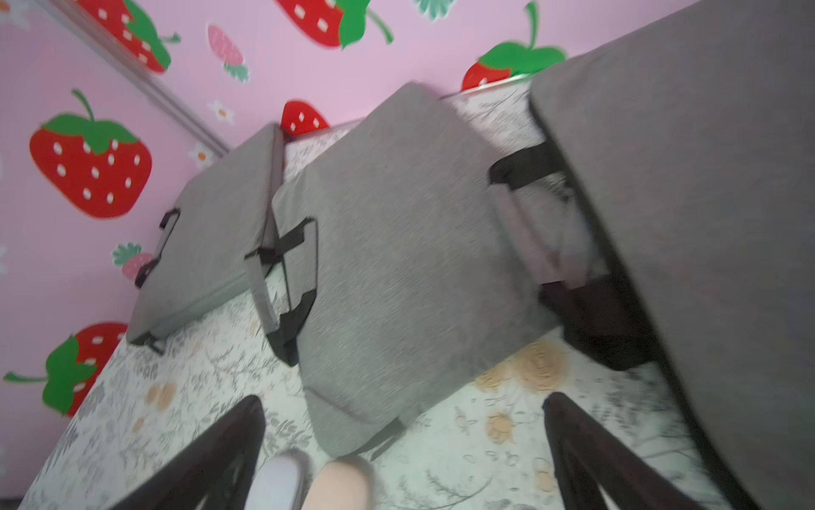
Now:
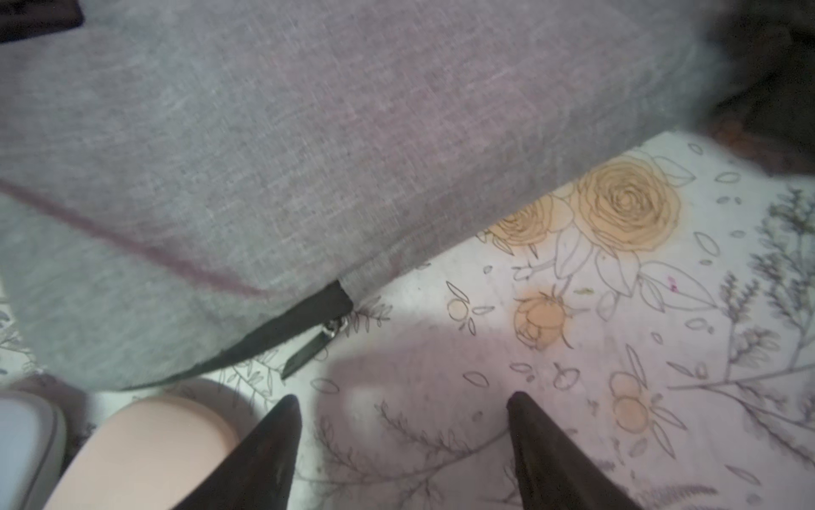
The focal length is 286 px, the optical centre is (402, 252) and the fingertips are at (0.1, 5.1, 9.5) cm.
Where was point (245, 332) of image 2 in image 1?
[370, 438]
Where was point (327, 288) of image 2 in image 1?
[394, 420]
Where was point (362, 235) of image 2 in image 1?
[404, 400]
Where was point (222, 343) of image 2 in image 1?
[364, 441]
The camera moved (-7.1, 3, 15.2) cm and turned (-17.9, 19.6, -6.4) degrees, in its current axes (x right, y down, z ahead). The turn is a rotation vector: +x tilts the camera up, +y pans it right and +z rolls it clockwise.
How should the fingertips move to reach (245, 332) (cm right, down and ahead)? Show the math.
Same point in image 1: (370, 438)
Lens distortion: small, but non-square pixels can throw off triangulation
Estimated depth ≈ 8.2 cm
Right of the camera ≈ -4.5 cm
Down from the camera ≈ 2.1 cm
Offset = (right, down, depth) - fingertips = (-4.5, 2.1, 8.2) - (0.1, 5.1, 9.5) = (-4.6, -3.0, -1.3) cm
Between the fingers? no
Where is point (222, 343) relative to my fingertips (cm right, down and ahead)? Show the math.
Same point in image 1: (364, 441)
Lens distortion: small
Corrected for the turn = (364, 441) rotated by (17.9, -19.6, 6.4) degrees = (252, 334)
Shift in x = 252 - 222 = 30 px
Pixels from centre = 252 - 402 = -150 px
Depth = (focal length * move right - pixels from centre * move ahead) / shift = (286 * (-7.1) - (-150) * 15.2) / 30 = (-2030.6 - (-2280)) / 30 = 249.4 / 30 = 8.3 cm
Right of the camera ≈ -5.3 cm
Down from the camera ≈ 2.5 cm
Offset = (right, down, depth) - fingertips = (-5.3, 2.5, 8.3) - (0.1, 5.1, 9.5) = (-5.4, -2.6, -1.2) cm
Between the fingers? no
